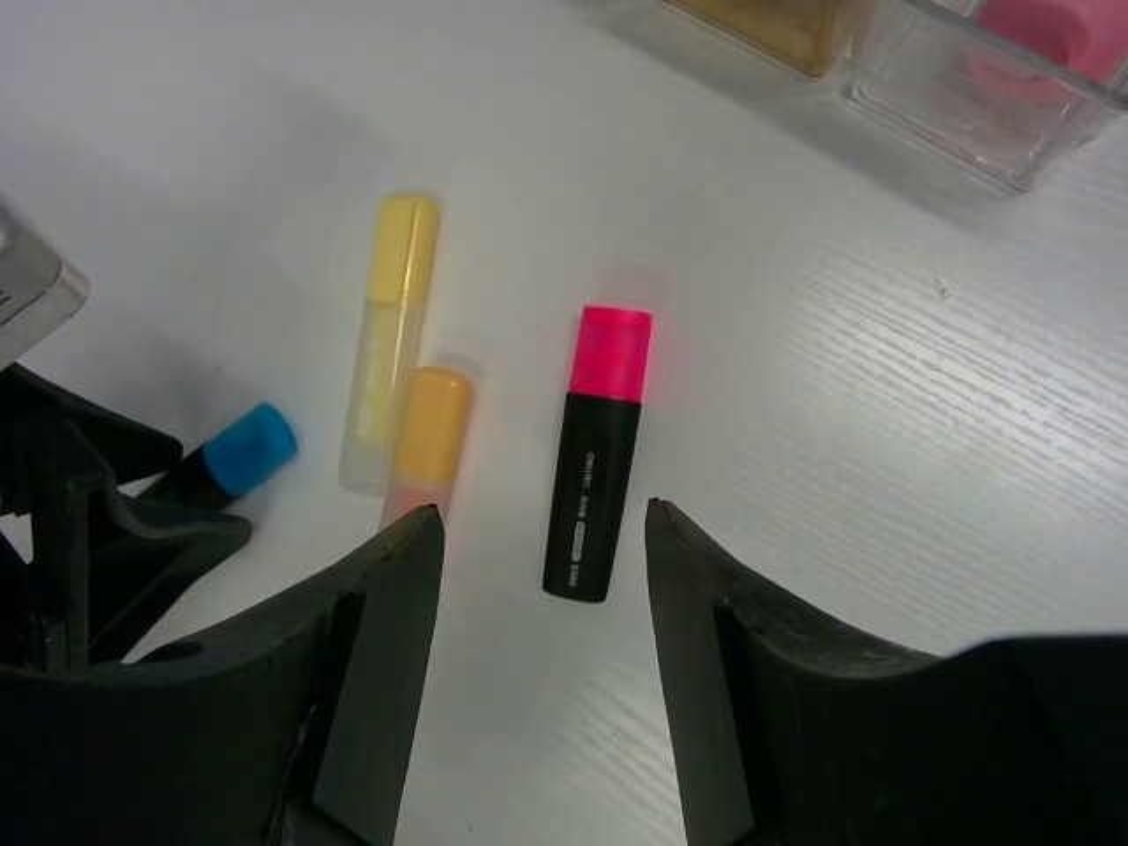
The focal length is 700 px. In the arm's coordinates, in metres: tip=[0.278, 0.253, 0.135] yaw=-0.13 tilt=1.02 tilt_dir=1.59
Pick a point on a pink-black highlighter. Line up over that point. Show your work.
Pink-black highlighter: pixel (596, 462)
Where the gripper would land: (622, 518)
Gap right in the image ≈ -0.008 m
Gap up in the image ≈ 0.019 m
Image right, in the arm's axes = (cos(yaw), sin(yaw)) = (cos(-0.13), sin(-0.13)) = (0.992, -0.130)
Image up, in the arm's axes = (-sin(yaw), cos(yaw)) = (0.130, 0.992)
Move = gap right · image right + gap up · image up = -0.008 · (0.992, -0.130) + 0.019 · (0.130, 0.992) = (-0.005, 0.020) m
Target = tip + move = (0.278, 0.253) + (-0.005, 0.020) = (0.273, 0.273) m
Length of the move = √((-0.005)² + 0.020²) = 0.021 m
Lined up before the move (within 0.02 m)? 0.021 ≥ 0.02, so no
